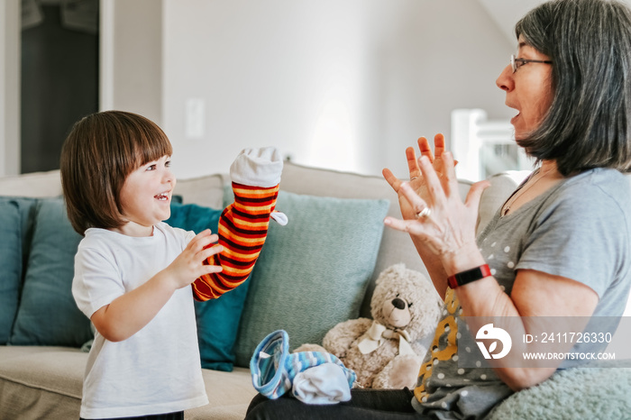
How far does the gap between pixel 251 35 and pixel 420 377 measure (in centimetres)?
264

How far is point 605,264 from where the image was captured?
3.32 feet

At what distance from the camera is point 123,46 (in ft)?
11.4

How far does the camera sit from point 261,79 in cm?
359

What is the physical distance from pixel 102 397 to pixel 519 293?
729mm

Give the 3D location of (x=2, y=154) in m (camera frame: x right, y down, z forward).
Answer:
(-1.65, -0.29, 3.60)

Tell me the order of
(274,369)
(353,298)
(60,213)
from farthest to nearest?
(60,213)
(353,298)
(274,369)

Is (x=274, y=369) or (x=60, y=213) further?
(x=60, y=213)

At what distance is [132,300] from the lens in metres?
1.13

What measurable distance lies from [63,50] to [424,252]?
10.2ft

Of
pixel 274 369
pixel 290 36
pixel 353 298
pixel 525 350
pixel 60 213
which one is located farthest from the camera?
pixel 290 36

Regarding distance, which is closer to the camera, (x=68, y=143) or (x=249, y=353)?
(x=68, y=143)

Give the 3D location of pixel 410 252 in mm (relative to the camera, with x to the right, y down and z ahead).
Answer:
(266, 120, 1911)

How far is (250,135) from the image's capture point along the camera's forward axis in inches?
139

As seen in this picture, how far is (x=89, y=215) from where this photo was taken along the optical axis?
1.27m

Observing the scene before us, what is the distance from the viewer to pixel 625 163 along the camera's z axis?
112cm

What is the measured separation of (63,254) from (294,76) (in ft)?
6.07

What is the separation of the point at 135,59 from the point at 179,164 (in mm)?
587

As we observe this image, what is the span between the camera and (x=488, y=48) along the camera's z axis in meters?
3.87

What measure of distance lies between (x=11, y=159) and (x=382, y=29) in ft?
7.31

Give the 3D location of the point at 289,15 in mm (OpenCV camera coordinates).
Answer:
(-139, -1053, 3703)

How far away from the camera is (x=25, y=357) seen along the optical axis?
1.97m

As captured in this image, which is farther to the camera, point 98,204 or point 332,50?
point 332,50
